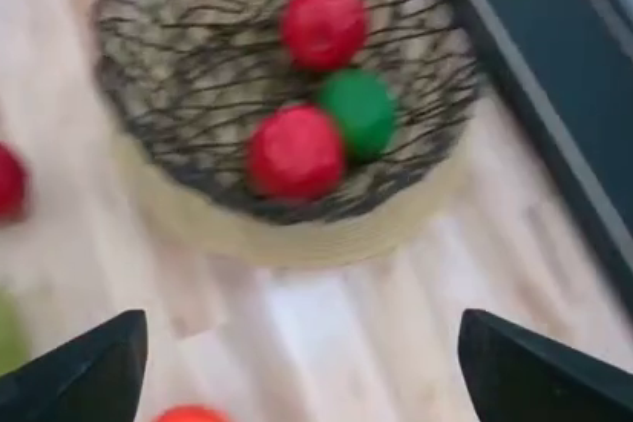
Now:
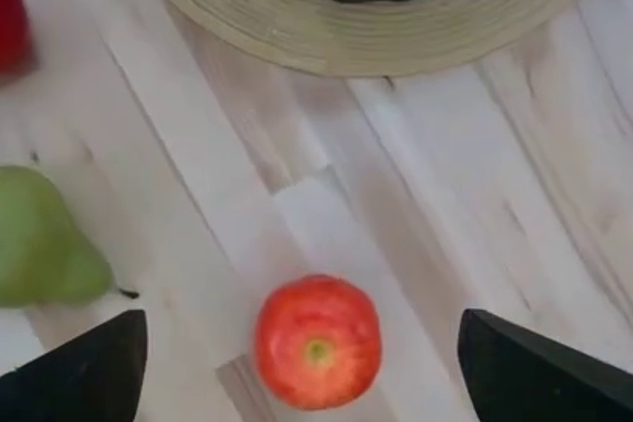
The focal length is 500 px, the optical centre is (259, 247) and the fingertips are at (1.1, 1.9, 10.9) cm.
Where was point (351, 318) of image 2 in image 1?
out of view
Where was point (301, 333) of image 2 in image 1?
out of view
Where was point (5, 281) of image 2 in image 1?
out of view
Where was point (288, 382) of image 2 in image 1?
out of view
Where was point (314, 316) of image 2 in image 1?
out of view
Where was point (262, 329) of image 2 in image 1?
out of view
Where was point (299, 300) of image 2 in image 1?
[181, 418]
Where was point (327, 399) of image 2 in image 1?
out of view
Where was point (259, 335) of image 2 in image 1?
out of view
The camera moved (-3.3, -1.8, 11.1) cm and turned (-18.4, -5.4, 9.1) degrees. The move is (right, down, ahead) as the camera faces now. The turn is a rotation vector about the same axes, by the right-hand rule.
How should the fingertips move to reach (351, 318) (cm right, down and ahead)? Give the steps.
In image 1: out of view, so can't triangulate
Depth: about 26.0 cm
Right of the camera = (x - centre x) * depth / focal length = (351 - 259) * 26.0 / 500 = 4.8 cm
Down from the camera = (y - centre y) * depth / focal length = (318 - 247) * 26.0 / 500 = 3.7 cm
Offset = (right, down, depth) - fingertips = (4.8, 3.7, 26.0) - (1.1, 1.9, 10.9) = (3.7, 1.8, 15.1) cm
Between the fingers? no
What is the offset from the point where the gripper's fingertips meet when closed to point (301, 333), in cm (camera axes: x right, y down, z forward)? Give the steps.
In image 1: out of view, so can't triangulate
Depth: about 26.1 cm
Right of the camera = (x - centre x) * depth / focal length = (301 - 259) * 26.1 / 500 = 2.2 cm
Down from the camera = (y - centre y) * depth / focal length = (333 - 247) * 26.1 / 500 = 4.5 cm
Offset = (right, down, depth) - fingertips = (2.2, 4.5, 26.1) - (1.1, 1.9, 10.9) = (1.1, 2.6, 15.2) cm
Between the fingers? no
